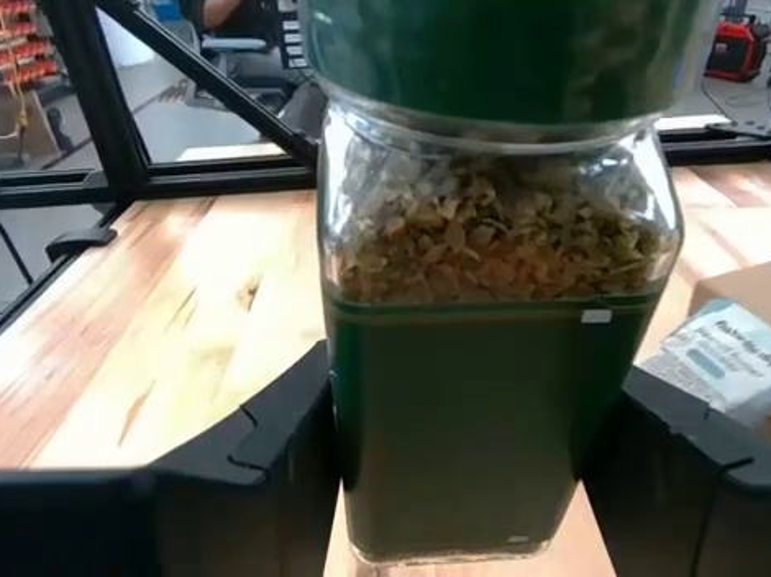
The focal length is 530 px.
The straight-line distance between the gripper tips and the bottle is 0.049 m.
